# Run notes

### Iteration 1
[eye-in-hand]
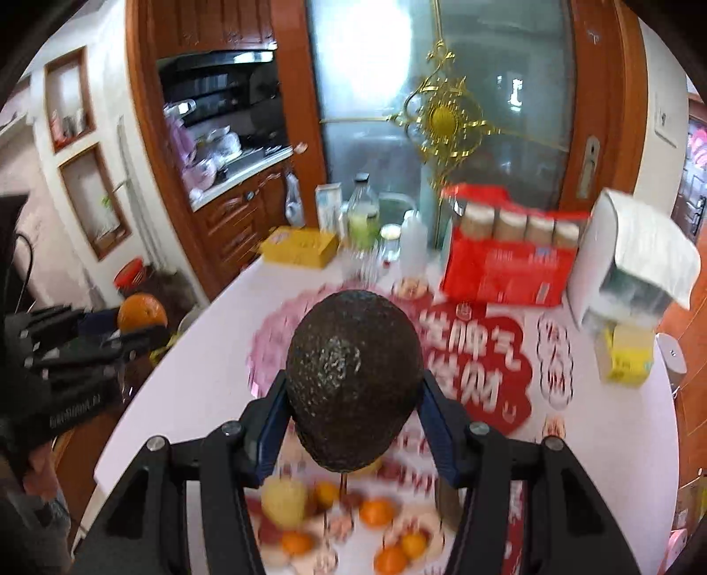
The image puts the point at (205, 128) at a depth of 144.7 cm.
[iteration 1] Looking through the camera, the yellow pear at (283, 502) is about 23.5 cm away.
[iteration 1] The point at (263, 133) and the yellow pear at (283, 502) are 217.8 cm apart.

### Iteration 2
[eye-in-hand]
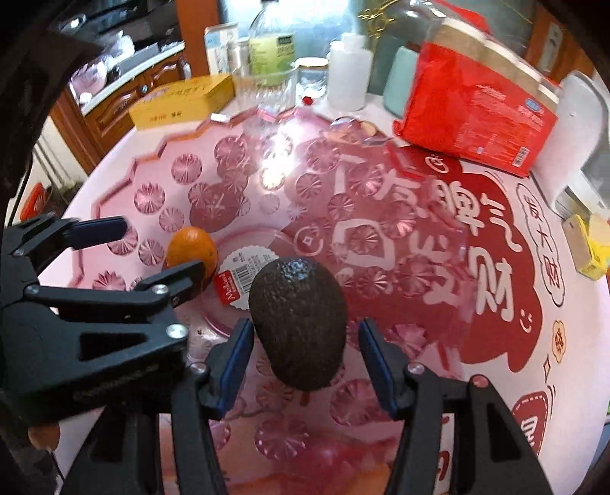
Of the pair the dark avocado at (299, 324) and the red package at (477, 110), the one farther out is the red package.
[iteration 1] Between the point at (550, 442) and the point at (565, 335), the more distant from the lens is the point at (565, 335).

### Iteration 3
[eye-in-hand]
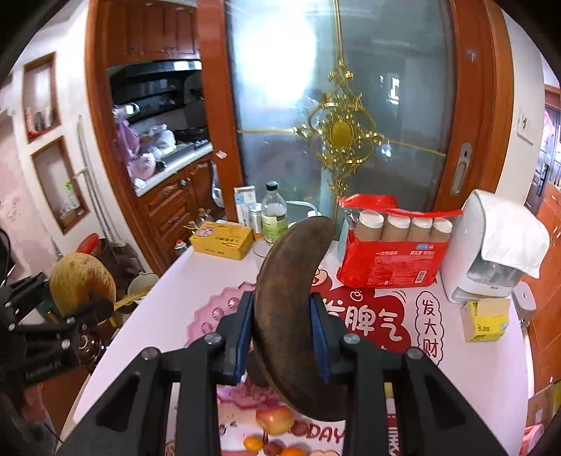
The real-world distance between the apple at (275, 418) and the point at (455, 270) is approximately 52.7 cm.

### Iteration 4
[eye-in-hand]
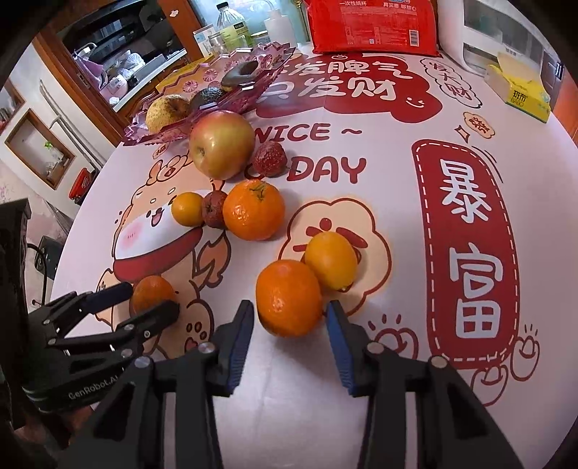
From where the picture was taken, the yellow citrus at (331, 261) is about 12.6 cm away.

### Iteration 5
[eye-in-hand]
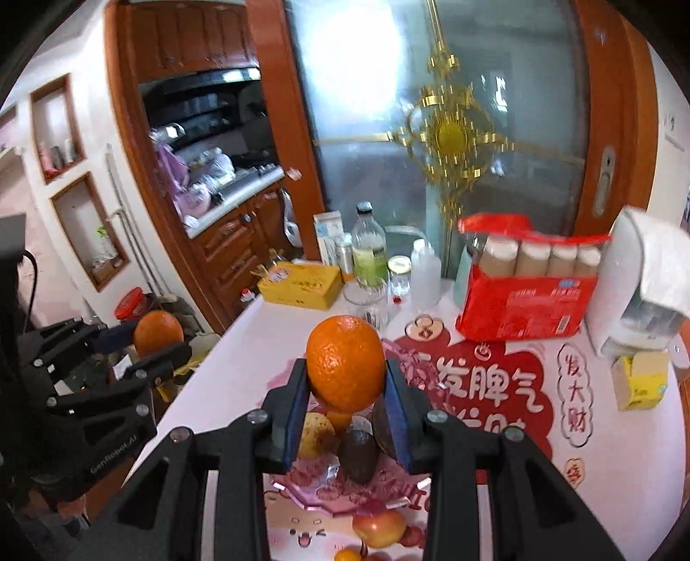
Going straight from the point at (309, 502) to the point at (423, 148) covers 62.6 cm.

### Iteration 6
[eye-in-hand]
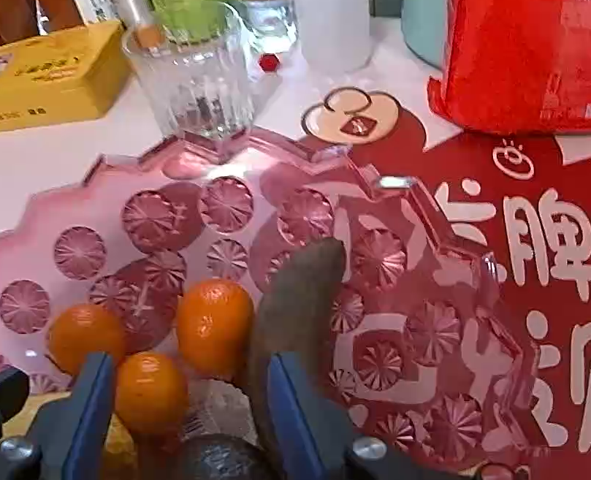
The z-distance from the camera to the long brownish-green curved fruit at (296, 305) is 18.9 cm.
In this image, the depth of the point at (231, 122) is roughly 31.8 cm.
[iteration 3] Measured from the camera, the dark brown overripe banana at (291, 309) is 10.6 cm away.
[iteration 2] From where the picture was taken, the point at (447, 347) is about 15.8 cm away.
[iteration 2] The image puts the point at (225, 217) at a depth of 20.5 cm.
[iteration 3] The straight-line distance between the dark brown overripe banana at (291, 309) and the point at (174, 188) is 160.0 cm.
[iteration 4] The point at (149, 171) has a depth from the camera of 27.5 cm.
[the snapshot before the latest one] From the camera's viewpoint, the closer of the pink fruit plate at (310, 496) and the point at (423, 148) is the pink fruit plate at (310, 496).
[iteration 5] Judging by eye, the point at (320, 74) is 41.3 cm from the camera.
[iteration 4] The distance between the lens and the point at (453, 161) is 16.0 cm.
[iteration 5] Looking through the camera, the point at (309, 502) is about 24.1 cm away.
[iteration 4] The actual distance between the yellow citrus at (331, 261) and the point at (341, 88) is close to 26.9 cm.
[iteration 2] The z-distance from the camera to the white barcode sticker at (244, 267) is 18.2 cm.
